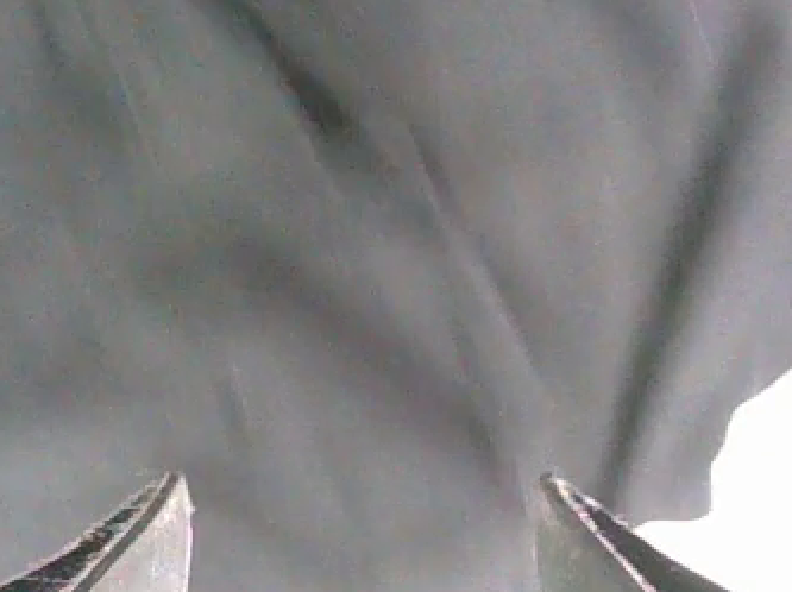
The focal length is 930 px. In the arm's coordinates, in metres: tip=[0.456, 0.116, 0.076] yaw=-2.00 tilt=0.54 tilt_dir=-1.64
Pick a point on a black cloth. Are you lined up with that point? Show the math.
Black cloth: at (362, 162)
Where the gripper would land: (200, 295)
Offset right in the picture ≈ 0.038 m
Offset up in the picture ≈ 0.022 m
Picture right, in the arm's axes = (cos(yaw), sin(yaw)) = (cos(-2.00), sin(-2.00)) = (-0.416, -0.909)
Picture up, in the arm's axes = (-sin(yaw), cos(yaw)) = (0.909, -0.416)
Move = offset right × picture right + offset up × picture up = 0.038 × (-0.416, -0.909) + 0.022 × (0.909, -0.416) = (0.004, -0.044) m
Target = tip + move = (0.456, 0.116) + (0.004, -0.044) = (0.460, 0.072) m
Distance to move = √(0.004² + (-0.044)²) = 0.044 m
Lined up (within 0.02 m)? 0.044 ≥ 0.02, so no
